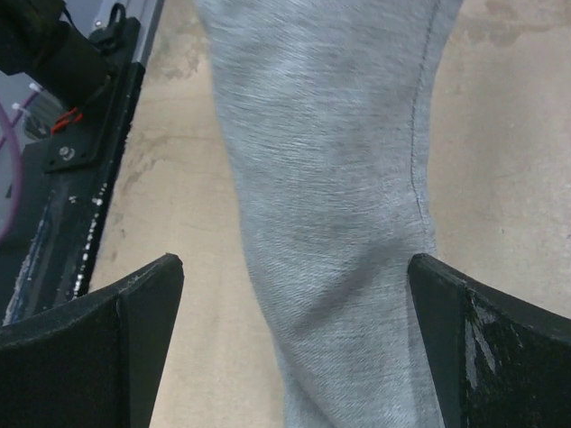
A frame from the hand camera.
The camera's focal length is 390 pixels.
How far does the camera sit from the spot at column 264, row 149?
12.6 centimeters
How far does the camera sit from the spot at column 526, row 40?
26.0 centimeters
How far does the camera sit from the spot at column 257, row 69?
12.0 centimeters
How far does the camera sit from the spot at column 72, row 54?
37.2 centimeters
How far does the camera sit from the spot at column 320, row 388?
15.1 centimeters
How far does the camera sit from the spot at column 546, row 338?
6.8 centimeters
